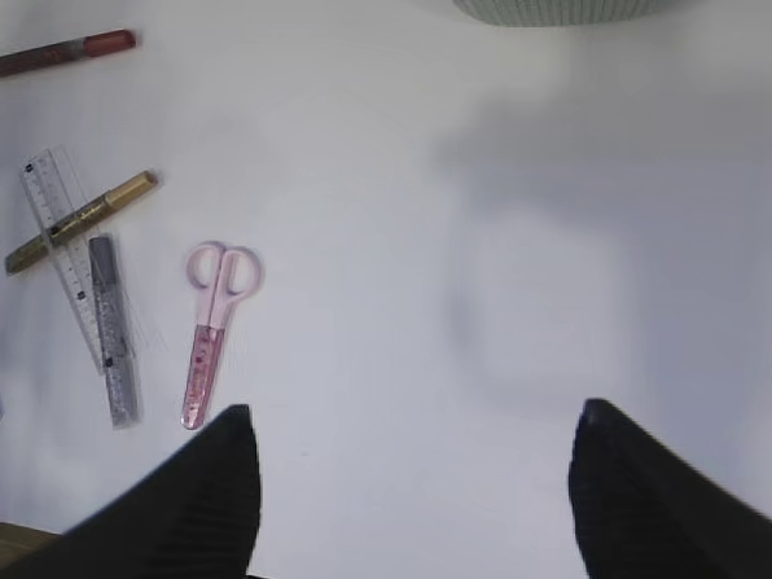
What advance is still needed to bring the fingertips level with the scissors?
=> Still 283 mm.
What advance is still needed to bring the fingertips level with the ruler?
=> Still 346 mm.
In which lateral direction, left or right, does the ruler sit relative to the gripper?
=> Hmm, left.
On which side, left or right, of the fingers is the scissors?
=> Pretty sure it's left.
